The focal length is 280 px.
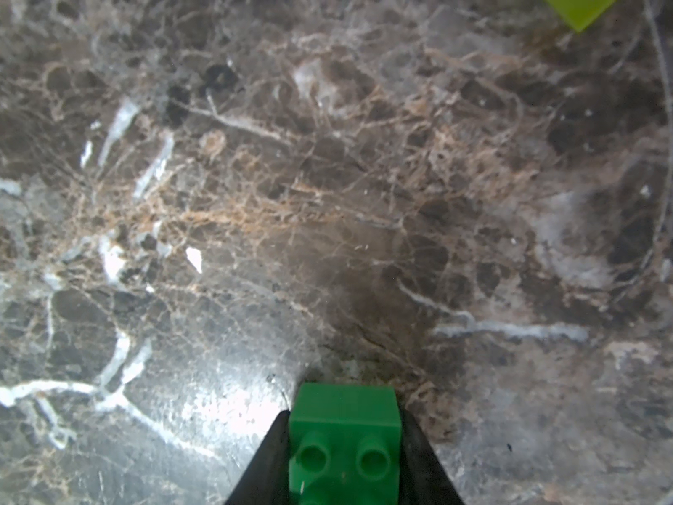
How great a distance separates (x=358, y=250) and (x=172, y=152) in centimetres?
6.9

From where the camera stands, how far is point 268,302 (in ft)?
0.318

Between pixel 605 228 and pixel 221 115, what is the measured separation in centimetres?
12.4

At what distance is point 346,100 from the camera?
89 millimetres

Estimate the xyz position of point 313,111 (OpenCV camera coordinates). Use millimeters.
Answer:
(-7, -41, 90)

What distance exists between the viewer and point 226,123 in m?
0.093

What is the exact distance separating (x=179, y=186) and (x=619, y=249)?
141 mm

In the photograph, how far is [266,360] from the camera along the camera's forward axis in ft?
0.324

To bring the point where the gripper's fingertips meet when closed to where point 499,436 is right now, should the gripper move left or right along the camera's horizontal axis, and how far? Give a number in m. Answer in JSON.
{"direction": "right", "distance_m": 0.052}

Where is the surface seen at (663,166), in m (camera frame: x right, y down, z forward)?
(0.095, -0.024, 0.082)

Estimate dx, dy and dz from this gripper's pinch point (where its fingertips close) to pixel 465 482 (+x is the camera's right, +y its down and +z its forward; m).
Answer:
(0.042, 0.021, 0.001)

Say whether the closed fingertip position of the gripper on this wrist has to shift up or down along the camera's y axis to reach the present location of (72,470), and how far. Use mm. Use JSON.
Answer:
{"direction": "down", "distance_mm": 27}

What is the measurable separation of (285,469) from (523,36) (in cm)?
13.2

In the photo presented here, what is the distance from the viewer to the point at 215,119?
0.094 meters

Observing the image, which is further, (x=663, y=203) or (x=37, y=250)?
(x=37, y=250)

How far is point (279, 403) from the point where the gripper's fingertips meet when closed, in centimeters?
2.3

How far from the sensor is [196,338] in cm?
10.1

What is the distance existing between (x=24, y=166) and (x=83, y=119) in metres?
0.028

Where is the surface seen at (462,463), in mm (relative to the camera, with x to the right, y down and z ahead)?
(43, 67, 94)

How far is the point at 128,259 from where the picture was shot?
101 mm

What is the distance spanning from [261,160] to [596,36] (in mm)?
103

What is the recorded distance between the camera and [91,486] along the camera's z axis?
0.110 metres

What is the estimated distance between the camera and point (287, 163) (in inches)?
3.64
